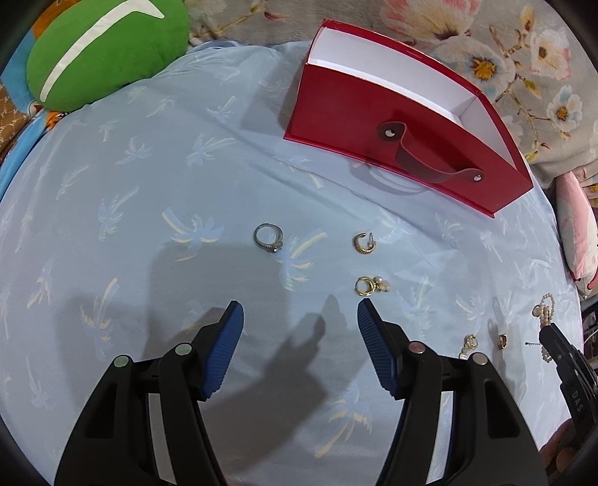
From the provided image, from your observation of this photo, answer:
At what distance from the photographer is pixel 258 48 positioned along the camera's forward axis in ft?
1.00

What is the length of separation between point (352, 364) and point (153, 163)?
23.9cm

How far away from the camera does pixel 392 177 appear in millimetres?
231

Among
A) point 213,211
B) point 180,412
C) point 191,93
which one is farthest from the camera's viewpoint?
point 191,93

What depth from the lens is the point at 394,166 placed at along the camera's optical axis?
9.28 inches

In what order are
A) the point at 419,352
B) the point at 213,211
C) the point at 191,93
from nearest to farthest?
the point at 419,352 < the point at 213,211 < the point at 191,93

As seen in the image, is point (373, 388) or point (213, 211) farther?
point (213, 211)

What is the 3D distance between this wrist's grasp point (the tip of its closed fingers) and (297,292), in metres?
0.02

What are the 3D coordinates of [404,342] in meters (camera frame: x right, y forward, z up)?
(0.042, 0.079, -0.040)

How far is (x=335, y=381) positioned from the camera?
0.419 ft

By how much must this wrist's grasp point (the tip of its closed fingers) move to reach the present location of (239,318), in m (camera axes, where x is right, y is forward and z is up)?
(-0.031, -0.018, -0.004)

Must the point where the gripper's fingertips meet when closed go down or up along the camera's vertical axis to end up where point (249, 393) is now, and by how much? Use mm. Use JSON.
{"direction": "down", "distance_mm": 56}

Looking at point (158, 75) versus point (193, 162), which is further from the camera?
point (158, 75)

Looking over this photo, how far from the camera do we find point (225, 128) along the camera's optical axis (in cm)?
21.6

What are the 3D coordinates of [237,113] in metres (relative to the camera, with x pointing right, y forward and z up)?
(-0.073, 0.237, 0.155)

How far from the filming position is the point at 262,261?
15.8 centimetres

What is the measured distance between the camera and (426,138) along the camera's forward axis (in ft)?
0.61

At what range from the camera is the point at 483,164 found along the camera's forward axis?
0.19 metres

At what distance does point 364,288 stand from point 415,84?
0.40 metres

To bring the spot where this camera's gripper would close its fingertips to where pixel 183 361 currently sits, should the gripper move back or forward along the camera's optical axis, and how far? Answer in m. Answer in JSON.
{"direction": "back", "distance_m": 0.064}

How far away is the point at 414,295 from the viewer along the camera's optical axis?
0.17 meters

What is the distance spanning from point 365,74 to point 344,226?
1.087 ft

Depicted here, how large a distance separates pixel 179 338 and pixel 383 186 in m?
0.22

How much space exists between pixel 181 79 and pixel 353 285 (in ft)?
1.23

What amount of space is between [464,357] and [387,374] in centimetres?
14.5

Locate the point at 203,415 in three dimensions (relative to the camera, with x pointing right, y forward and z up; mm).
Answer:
(-57, 101, -104)

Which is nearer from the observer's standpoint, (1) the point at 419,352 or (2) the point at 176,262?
(1) the point at 419,352
